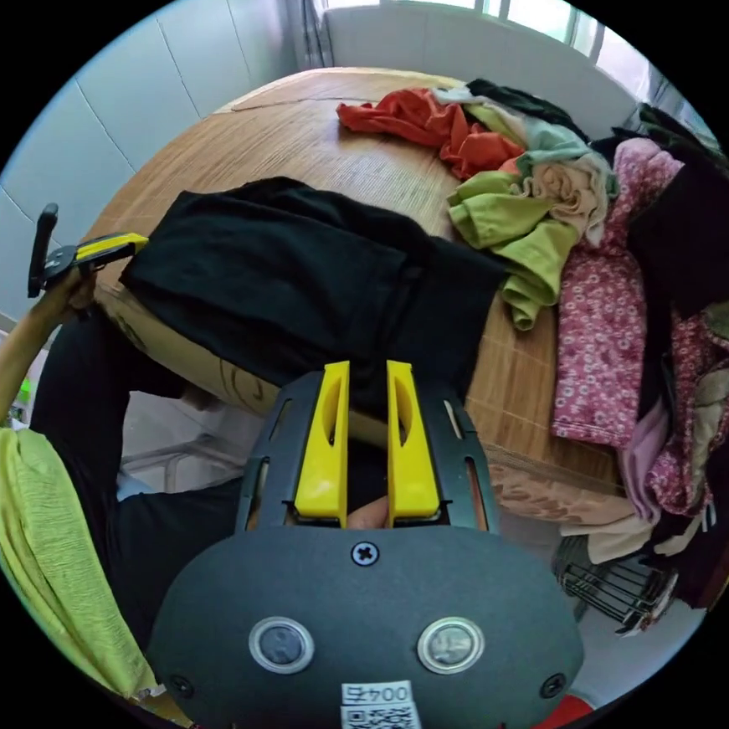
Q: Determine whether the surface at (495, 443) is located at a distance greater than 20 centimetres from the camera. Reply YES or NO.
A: YES
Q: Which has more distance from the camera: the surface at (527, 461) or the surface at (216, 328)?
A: the surface at (216, 328)
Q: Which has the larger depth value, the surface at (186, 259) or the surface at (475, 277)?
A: the surface at (186, 259)
